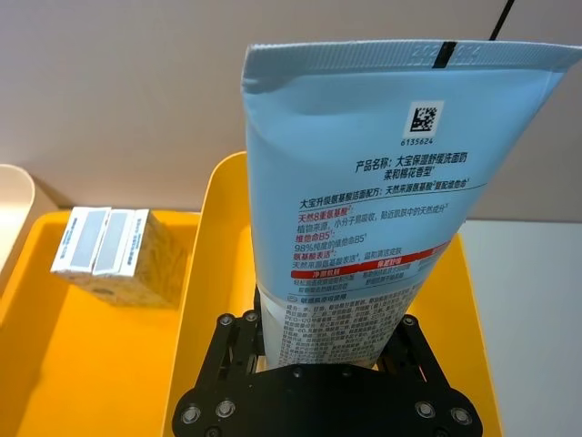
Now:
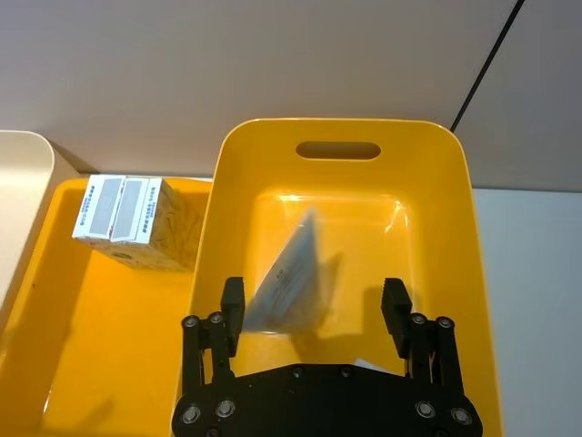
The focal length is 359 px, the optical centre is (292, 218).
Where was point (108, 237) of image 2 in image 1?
[90, 270]
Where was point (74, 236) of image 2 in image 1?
[52, 270]
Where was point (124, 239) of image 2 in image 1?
[107, 272]
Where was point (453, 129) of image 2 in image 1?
hidden
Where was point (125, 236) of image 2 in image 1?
[109, 268]
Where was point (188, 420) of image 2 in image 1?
on the gripper
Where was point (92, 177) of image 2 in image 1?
[75, 209]
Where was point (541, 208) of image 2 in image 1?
[520, 238]
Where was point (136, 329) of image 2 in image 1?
[114, 371]
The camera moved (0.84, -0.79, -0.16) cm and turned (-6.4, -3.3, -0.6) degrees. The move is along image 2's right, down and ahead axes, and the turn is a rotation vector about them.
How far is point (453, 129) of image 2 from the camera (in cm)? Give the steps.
In image 1: hidden, so can't triangulate
Estimated depth ≈ 31.8 cm
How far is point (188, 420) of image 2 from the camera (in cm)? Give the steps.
In image 1: it moves with the camera, so can't triangulate
Estimated depth ≈ 10.9 cm
